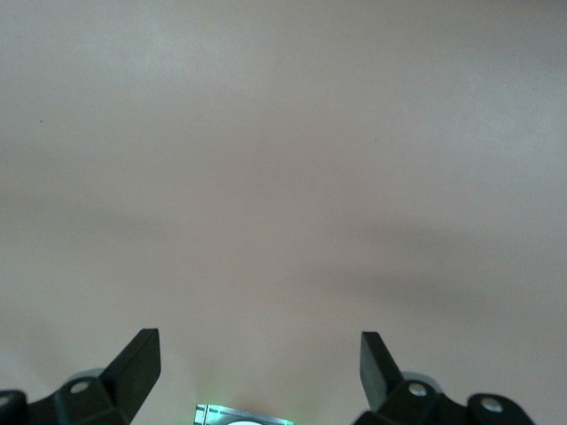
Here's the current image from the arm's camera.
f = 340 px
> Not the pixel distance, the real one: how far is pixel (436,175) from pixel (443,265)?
6.0 in
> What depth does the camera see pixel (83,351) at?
25.3 in
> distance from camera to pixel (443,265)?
22.4 in
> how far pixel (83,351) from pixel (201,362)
8.9 in
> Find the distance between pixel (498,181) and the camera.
20.9 in
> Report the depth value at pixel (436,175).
20.9 in
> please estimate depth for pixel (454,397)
24.7 in
